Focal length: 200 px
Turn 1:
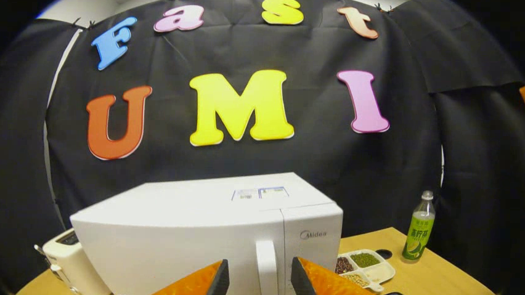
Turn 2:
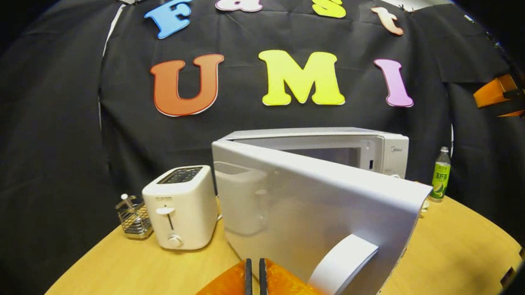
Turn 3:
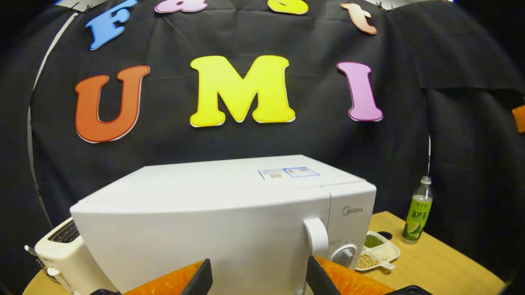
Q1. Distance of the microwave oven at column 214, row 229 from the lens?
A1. Somewhere near 7.3 inches.

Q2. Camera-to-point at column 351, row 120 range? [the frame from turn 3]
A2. I'd say 27.3 inches.

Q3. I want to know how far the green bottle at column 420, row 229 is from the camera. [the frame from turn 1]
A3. Looks like 11.6 inches.

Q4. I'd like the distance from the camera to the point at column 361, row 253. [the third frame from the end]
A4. I'd estimate 15.0 inches.

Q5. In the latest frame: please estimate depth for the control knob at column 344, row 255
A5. 8.1 inches or so.

